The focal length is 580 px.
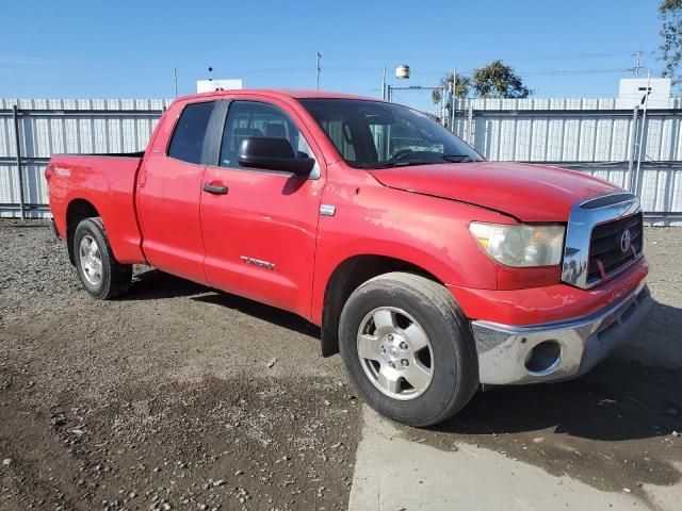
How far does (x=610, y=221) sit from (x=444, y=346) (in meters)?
1.19

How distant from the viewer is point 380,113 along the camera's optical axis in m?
4.32

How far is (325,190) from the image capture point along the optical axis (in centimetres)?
358

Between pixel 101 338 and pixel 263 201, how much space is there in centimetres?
199

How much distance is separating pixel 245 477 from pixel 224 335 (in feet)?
6.87

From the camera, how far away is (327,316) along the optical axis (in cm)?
369

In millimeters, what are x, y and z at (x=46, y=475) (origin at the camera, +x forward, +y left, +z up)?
(2850, 1437, -1073)

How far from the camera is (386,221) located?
3.21 meters

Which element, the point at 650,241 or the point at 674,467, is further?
the point at 650,241

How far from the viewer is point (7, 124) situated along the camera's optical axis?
39.7 feet

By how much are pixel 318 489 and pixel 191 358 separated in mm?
1929

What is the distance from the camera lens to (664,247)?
9023 millimetres

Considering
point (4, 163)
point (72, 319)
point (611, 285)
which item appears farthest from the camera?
point (4, 163)

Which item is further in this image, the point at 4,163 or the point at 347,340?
the point at 4,163

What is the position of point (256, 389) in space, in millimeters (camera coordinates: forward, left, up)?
(3852, 558, -881)

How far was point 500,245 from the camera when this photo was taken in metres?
2.86

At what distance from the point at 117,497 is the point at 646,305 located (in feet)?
10.6

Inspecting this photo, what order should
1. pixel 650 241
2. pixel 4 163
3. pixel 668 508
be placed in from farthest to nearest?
pixel 4 163 > pixel 650 241 > pixel 668 508

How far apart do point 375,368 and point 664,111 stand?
1008cm

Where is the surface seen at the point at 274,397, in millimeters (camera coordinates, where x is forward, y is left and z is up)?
(3732, 425, -909)

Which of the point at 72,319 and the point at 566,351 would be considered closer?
the point at 566,351

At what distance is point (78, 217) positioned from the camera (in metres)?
6.09

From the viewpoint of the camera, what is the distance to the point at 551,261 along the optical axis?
114 inches
